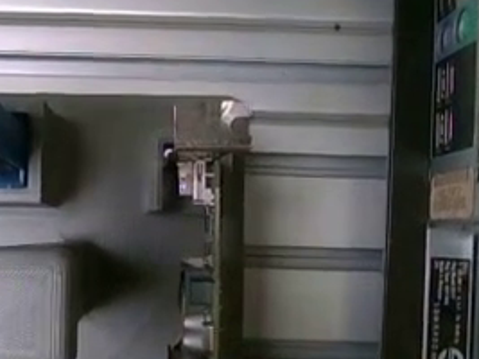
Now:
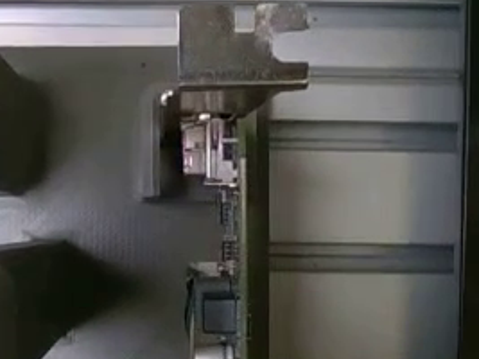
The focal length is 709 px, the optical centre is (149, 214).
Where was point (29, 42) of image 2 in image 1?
[64, 89]
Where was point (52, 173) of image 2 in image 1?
[81, 190]
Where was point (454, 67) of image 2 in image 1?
[386, 113]
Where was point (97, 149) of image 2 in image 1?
[115, 173]
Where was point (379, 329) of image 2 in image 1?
[325, 312]
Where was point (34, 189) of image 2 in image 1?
[67, 202]
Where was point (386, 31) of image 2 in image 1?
[336, 85]
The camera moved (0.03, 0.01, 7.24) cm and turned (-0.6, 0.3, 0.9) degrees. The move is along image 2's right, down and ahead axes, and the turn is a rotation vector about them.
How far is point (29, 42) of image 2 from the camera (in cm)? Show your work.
Same point in image 1: (64, 89)
Lens distortion: small
Without the rotation = (64, 89) rotated by (0.6, -0.3, -0.9) degrees = (58, 83)
Parallax in y = 83 - 42 = 41 px
Pixels from centre = 83 - 214 = -131 px
Depth = (focal length * move down - pixels from centre * move ahead) / parallax = (709 * 0.01 - (-131) * 7.24) / 41 = (7.09 - (-948.44)) / 41 = 955.53 / 41 = 23.3 cm
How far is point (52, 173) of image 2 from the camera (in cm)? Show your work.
Same point in image 1: (81, 190)
Lens distortion: small
Without the rotation = (81, 190) rotated by (0.6, -0.3, -0.9) degrees = (77, 184)
Parallax in x = 77 - 52 = 25 px
Pixels from centre = 77 - 149 = -72 px
Depth = (focal length * move right - pixels from centre * move ahead) / parallax = (709 * 0.03 - (-72) * 7.24) / 25 = (21.27 - (-521.28)) / 25 = 542.55 / 25 = 21.7 cm
